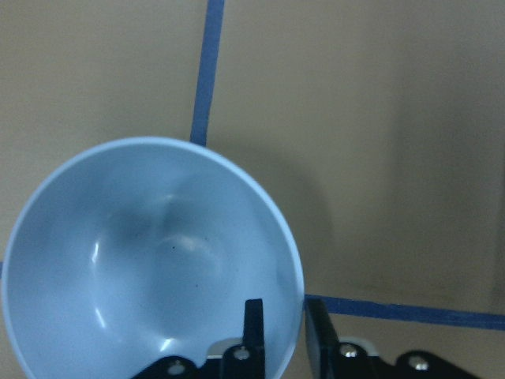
What's the approach-axis offset to the blue bowl near <150, 260> from the fingertips, in cm? Roughly is fine.
Answer: 4 centimeters
left or right for the blue bowl near <150, 260>
Answer: Left
